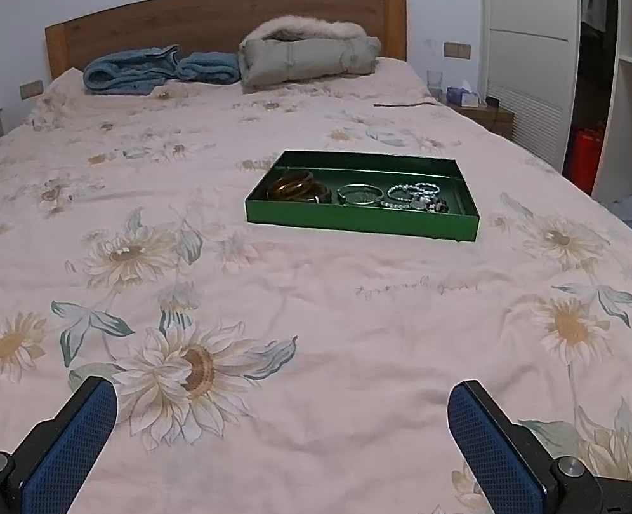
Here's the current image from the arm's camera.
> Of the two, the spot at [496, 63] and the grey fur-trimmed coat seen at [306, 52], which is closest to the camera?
the grey fur-trimmed coat seen at [306, 52]
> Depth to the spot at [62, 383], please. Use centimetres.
~26.7 centimeters
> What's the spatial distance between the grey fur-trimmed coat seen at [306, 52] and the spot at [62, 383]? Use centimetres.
~137.3 centimeters
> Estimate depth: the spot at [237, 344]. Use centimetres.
~32.1 centimeters
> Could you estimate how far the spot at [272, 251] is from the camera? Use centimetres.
~44.1 centimeters
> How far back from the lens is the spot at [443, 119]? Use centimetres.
~104.2 centimeters
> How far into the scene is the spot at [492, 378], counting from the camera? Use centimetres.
~28.6 centimeters
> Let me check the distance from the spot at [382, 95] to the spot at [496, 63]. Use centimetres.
~95.4 centimeters
